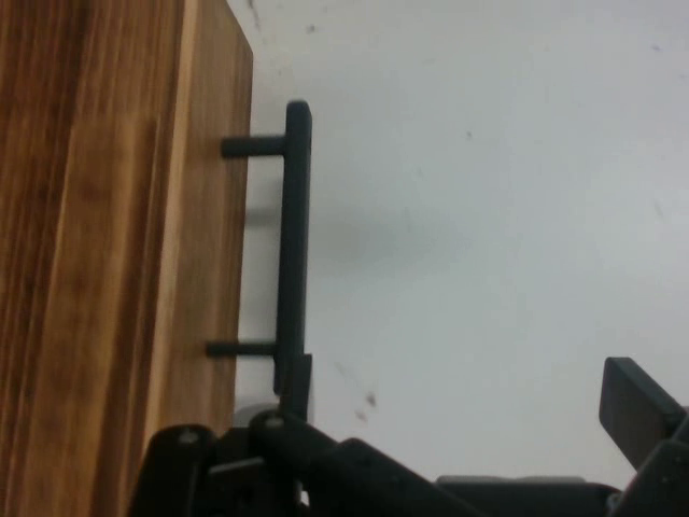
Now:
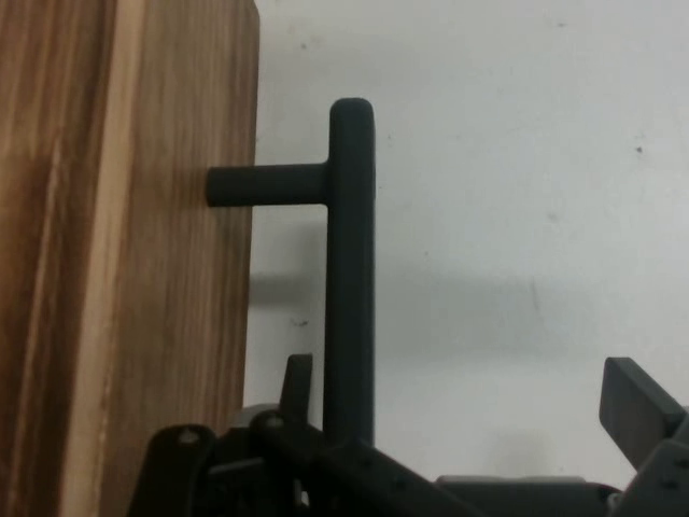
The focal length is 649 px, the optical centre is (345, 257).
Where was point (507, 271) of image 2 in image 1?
[392, 203]
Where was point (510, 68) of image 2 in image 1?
[400, 87]
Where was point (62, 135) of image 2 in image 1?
[160, 111]
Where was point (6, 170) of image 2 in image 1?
[137, 126]
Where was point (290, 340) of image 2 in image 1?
[266, 247]
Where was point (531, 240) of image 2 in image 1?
[406, 186]
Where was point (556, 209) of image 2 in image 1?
[420, 168]
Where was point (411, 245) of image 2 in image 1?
[339, 189]
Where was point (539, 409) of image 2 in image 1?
[405, 277]
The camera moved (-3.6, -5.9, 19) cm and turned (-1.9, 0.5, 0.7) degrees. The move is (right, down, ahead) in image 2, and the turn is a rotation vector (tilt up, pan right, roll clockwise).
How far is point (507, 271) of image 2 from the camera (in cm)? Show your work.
Same point in image 1: (392, 203)
Lens distortion: small
Corrected for the turn = (392, 203) rotated by (1.9, -0.5, -0.7) degrees = (386, 181)
Disparity in x = 386 − 507 = -121 px
Pixels from centre = 386 − 345 = 41 px
Depth = (focal length × move right − pixels from centre × move ahead) ÷ disparity = (649 × (-3.6) − 41 × 19) ÷ (-121) = (-2336.4 − 779) ÷ (-121) = -3115.4 ÷ (-121) = 25.7 cm
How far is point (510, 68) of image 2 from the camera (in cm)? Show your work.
Same point in image 1: (400, 87)
Lens distortion: small
Corrected for the turn = (400, 87) rotated by (1.9, -0.5, -0.7) degrees = (393, 63)
Disparity in x = 393 − 510 = -117 px
Pixels from centre = 393 − 345 = 48 px
Depth = (focal length × move right − pixels from centre × move ahead) ÷ disparity = (649 × (-3.6) − 48 × 19) ÷ (-117) = (-2336.4 − 912) ÷ (-117) = -3248.4 ÷ (-117) = 27.8 cm
